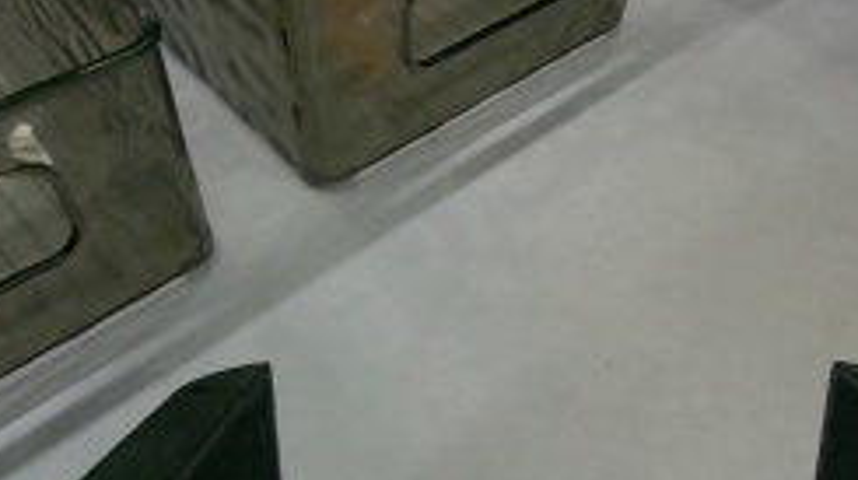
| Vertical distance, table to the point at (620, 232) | 0 centimeters. |
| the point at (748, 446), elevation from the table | 0 centimeters. |
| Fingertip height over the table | 9 centimeters. |
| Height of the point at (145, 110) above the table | 6 centimeters. |
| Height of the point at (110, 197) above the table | 4 centimeters. |
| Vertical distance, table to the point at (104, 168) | 5 centimeters. |
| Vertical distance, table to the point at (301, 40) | 6 centimeters. |
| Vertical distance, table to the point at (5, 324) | 2 centimeters. |
